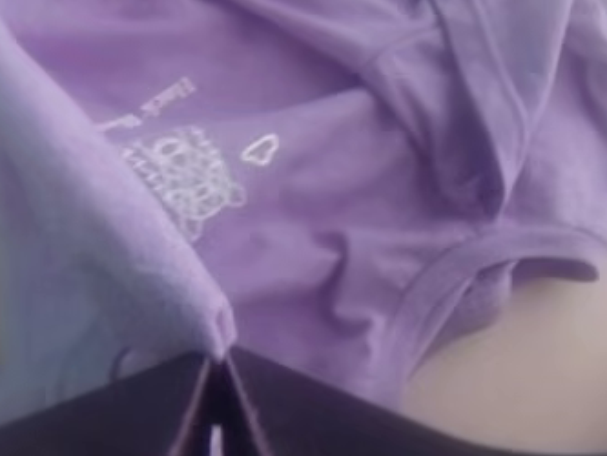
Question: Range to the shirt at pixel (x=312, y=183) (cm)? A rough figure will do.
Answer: 25

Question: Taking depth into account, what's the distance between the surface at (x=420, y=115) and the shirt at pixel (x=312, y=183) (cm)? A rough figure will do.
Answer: 5

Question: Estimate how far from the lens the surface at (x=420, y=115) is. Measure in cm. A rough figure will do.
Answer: 25

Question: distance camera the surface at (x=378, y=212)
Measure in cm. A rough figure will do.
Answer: 25

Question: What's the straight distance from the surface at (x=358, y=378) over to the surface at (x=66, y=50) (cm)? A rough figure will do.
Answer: 18

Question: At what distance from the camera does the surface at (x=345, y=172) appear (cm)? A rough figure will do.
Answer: 25

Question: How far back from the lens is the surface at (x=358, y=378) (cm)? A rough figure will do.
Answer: 24

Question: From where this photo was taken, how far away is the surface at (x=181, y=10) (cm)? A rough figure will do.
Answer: 25

